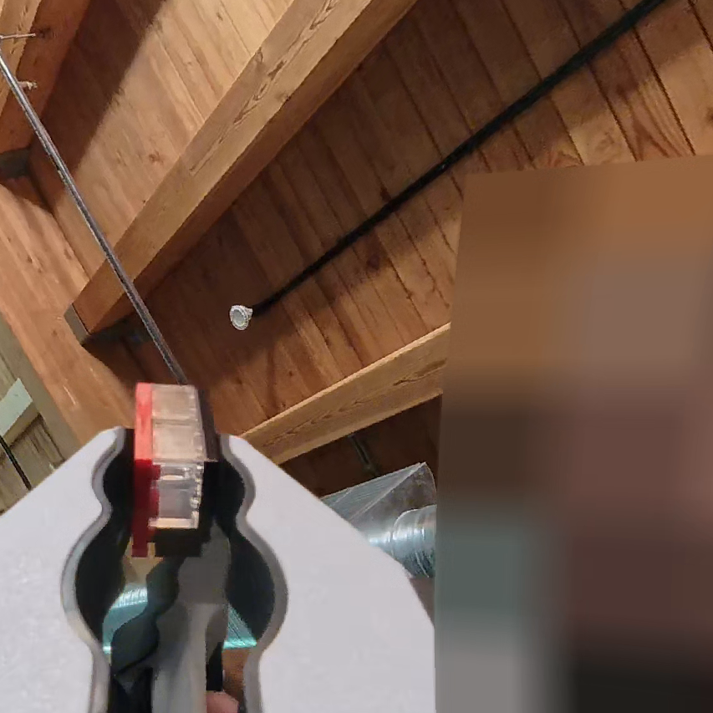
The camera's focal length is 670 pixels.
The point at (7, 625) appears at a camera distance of 7 cm.
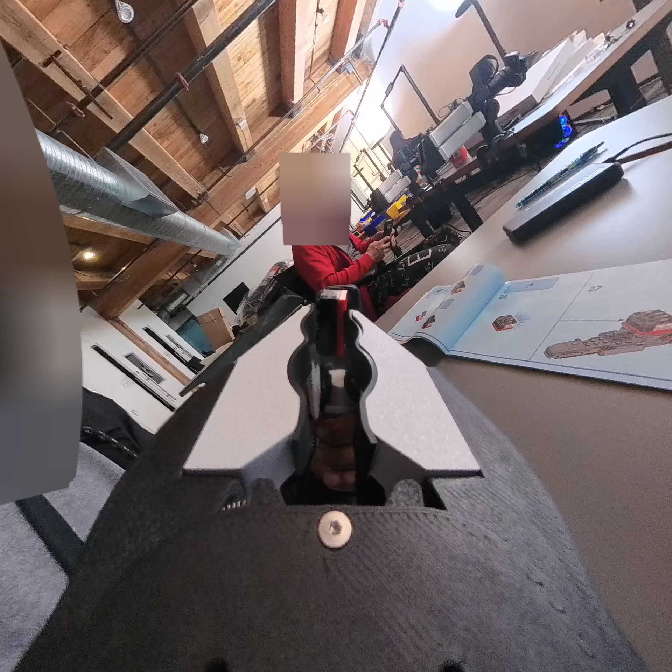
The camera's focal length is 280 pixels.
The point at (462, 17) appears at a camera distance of 349 cm.
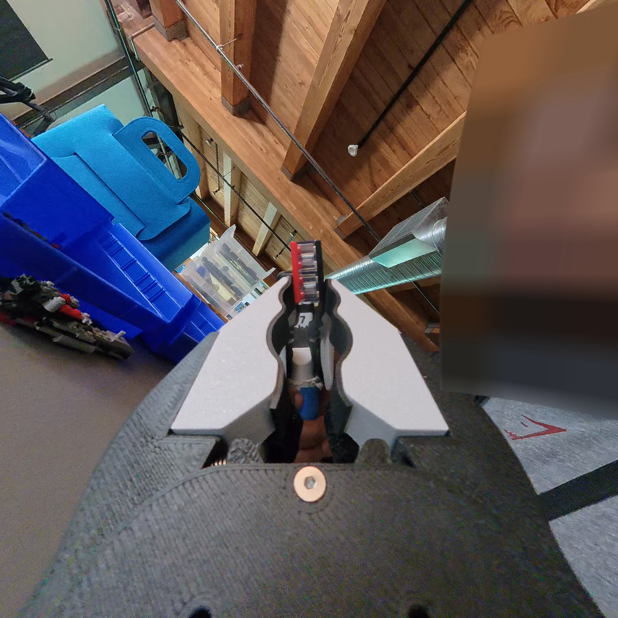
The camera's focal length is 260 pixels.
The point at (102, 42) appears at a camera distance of 361 cm.
